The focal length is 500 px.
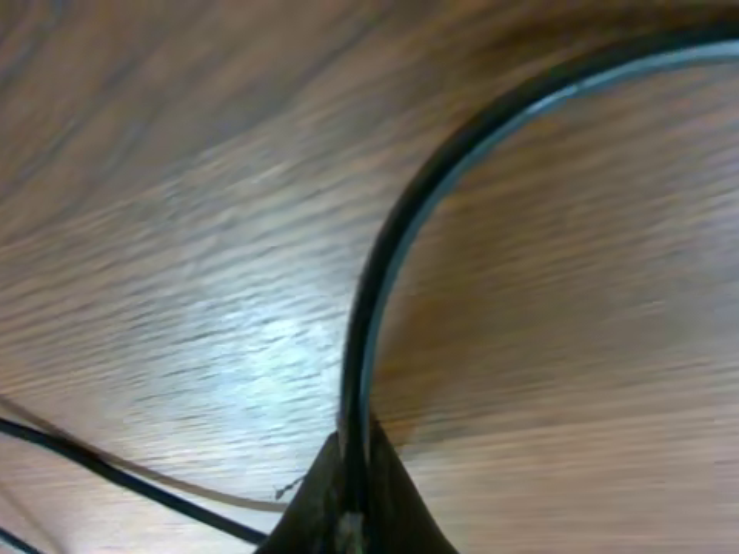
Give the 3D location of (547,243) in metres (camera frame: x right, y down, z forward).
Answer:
(0.023, -0.004, 0.065)

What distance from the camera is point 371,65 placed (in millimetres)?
57

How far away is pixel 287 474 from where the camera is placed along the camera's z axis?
4.37 inches

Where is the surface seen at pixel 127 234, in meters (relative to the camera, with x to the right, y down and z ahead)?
(-0.039, -0.007, 0.079)

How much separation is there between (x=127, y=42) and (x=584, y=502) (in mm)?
107

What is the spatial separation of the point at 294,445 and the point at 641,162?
0.082 m

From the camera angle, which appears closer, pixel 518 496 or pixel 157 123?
pixel 157 123

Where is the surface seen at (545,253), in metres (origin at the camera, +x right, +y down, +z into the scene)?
(0.023, -0.003, 0.066)

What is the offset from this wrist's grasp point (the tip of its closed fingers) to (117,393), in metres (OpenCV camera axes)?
(-0.053, -0.010, 0.012)

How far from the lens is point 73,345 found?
0.327 ft

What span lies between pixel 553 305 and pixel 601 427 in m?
0.027

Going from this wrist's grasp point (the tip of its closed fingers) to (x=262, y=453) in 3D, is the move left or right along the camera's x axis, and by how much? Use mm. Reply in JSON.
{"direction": "left", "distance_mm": 22}

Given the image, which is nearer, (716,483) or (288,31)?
(288,31)

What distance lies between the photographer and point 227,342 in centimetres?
8.9

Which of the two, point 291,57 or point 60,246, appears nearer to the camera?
point 291,57

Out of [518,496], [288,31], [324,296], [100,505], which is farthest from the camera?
[100,505]

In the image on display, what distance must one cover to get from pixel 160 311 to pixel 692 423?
9.0 centimetres

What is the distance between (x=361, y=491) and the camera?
3.13 inches

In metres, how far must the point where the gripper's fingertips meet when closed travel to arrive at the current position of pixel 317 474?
0.022

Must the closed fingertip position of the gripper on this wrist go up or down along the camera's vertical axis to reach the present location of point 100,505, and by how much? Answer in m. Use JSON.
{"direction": "down", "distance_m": 0.031}

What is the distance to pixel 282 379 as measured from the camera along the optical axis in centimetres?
9.2

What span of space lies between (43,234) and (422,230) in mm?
64

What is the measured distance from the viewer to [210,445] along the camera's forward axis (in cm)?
11.0

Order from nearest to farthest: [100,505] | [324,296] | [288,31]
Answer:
[288,31] < [324,296] < [100,505]

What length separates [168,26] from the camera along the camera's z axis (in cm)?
5.9

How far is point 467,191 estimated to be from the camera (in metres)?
0.063

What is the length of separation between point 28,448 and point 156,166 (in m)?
0.104
